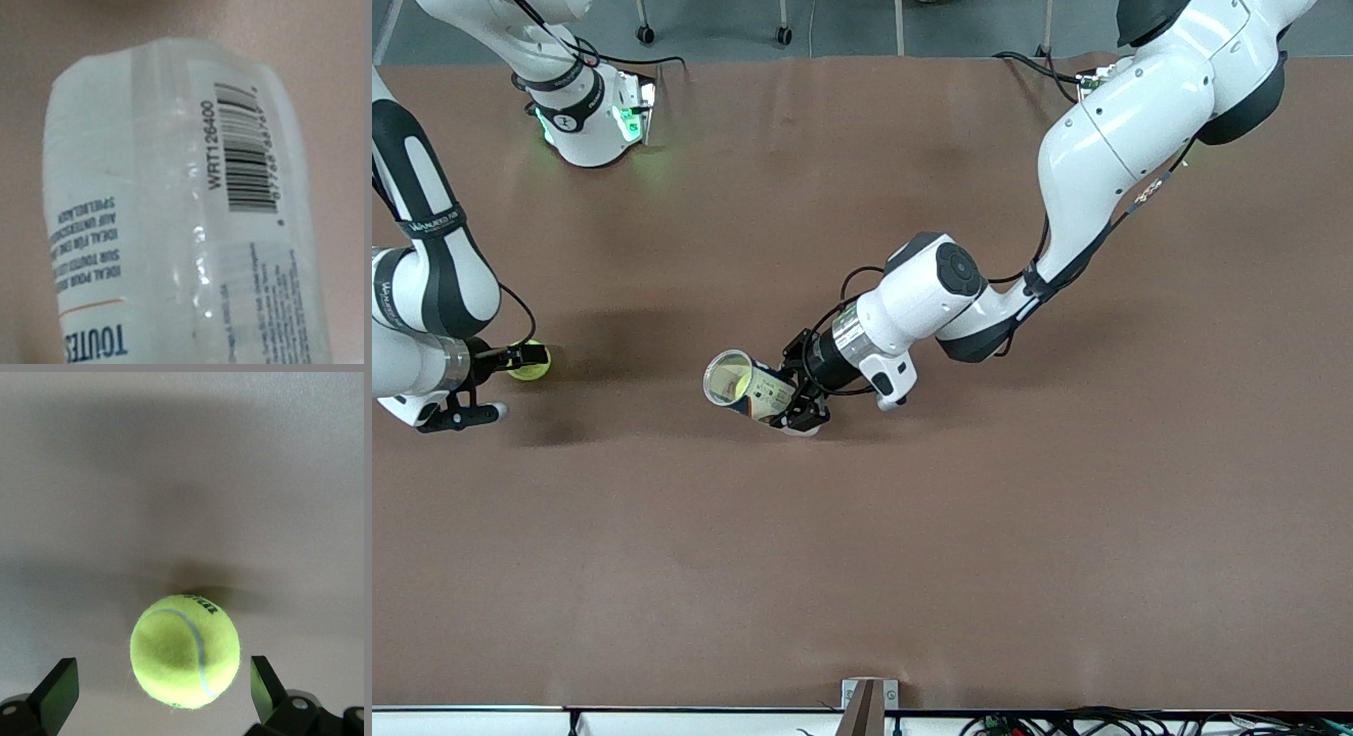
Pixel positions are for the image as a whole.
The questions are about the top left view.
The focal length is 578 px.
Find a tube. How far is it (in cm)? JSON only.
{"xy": [190, 336], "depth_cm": 12.0}
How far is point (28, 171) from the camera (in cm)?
25.2
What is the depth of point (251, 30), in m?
0.217
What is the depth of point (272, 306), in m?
0.129
